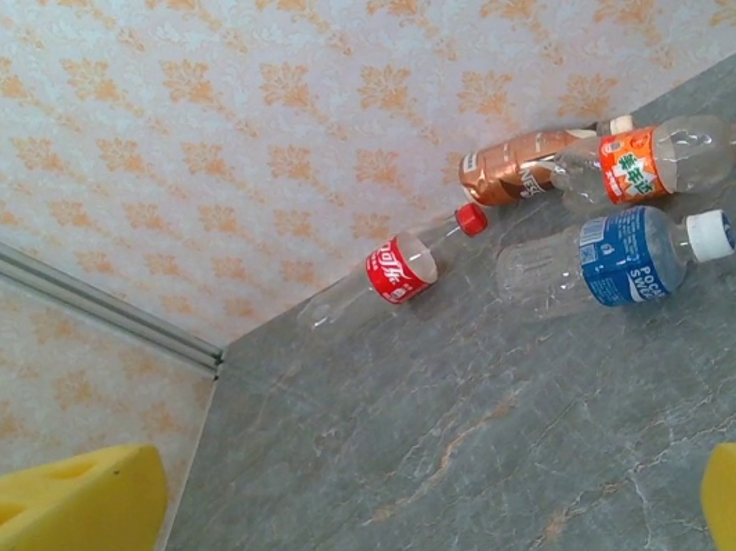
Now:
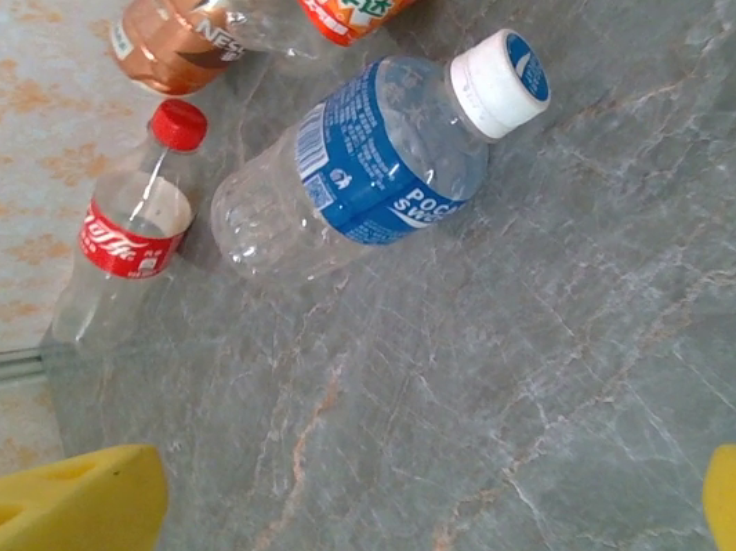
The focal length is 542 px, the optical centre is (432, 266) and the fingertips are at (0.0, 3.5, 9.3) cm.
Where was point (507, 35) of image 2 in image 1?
[722, 212]
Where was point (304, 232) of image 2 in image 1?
[561, 278]
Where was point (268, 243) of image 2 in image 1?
[533, 278]
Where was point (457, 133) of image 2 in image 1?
[677, 252]
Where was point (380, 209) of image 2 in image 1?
[621, 272]
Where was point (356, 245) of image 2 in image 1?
[590, 294]
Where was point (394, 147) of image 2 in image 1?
[646, 242]
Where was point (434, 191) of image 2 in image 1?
[656, 272]
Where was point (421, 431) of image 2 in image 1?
[571, 439]
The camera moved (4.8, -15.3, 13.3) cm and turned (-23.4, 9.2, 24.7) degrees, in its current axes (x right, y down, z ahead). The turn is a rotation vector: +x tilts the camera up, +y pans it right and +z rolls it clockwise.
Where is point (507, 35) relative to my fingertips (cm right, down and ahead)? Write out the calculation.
Same point in image 1: (722, 212)
Lens distortion: small
With the camera's turn undone = (722, 212) rotated by (23.4, -9.2, -24.7) degrees = (557, -135)
Parallax in y = -135 − 35 = -170 px
Pixels from centre = -135 − 266 = -401 px
Depth = (focal length × move down − pixels from centre × move ahead) ÷ parallax = (542 × (-15.3) − (-401) × 13.3) ÷ (-170) = (-8292.6 − (-5333.3)) ÷ (-170) = -2959.3 ÷ (-170) = 17.4 cm
Right of the camera = (x − centre x) × depth ÷ focal length = (507 − 432) × 17.4 ÷ 542 = 2.4 cm
Down from the camera = (y − centre y) × depth ÷ focal length = (35 − 266) × 17.4 ÷ 542 = -7.4 cm
From the fingertips = (right, down, depth) − fingertips = (2.4, -7.4, 17.4) − (0.0, 3.5, 9.3) = (2.4, -10.9, 8.1) cm
Between the fingers? no
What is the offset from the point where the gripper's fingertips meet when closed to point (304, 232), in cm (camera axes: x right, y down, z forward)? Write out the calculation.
Same point in image 1: (561, 278)
Lens distortion: small
With the camera's turn undone = (561, 278) rotated by (23.4, -9.2, -24.7) degrees = (424, 13)
Parallax in y = 13 − 232 = -219 px
Pixels from centre = 13 − 266 = -253 px
Depth = (focal length × move down − pixels from centre × move ahead) ÷ parallax = (542 × (-15.3) − (-253) × 13.3) ÷ (-219) = (-8292.6 − (-3364.9)) ÷ (-219) = -4927.7 ÷ (-219) = 22.5 cm
Right of the camera = (x − centre x) × depth ÷ focal length = (304 − 432) × 22.5 ÷ 542 = -5.3 cm
Down from the camera = (y − centre y) × depth ÷ focal length = (232 − 266) × 22.5 ÷ 542 = -1.4 cm
From the fingertips = (right, down, depth) − fingertips = (-5.3, -1.4, 22.5) − (0.0, 3.5, 9.3) = (-5.3, -4.9, 13.2) cm
Between the fingers? no
